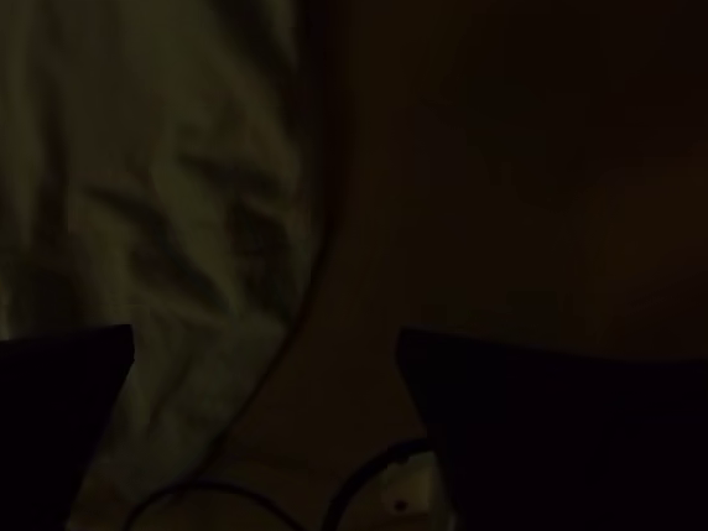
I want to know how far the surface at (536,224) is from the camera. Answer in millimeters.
180mm

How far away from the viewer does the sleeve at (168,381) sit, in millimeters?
192mm

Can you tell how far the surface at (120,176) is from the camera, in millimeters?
167mm

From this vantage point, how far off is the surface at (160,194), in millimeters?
169mm

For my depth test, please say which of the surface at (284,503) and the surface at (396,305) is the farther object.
the surface at (284,503)

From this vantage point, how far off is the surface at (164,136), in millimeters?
161mm

